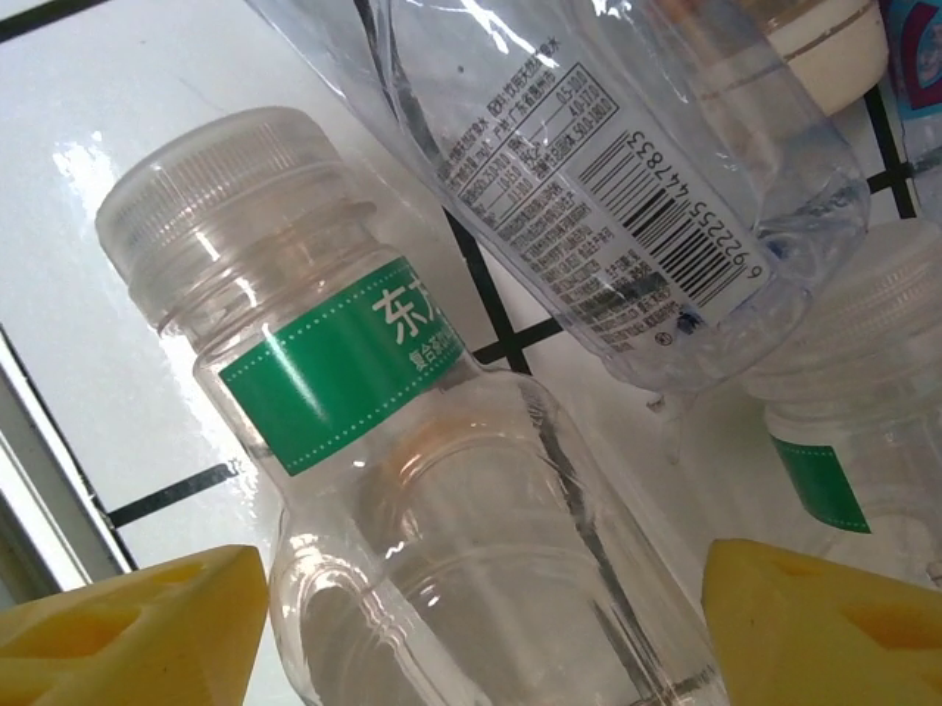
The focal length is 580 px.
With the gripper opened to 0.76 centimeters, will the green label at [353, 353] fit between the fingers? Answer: no
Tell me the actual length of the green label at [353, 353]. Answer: Probably 3.1 centimeters.
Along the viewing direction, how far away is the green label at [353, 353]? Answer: Somewhere near 8.2 centimeters.
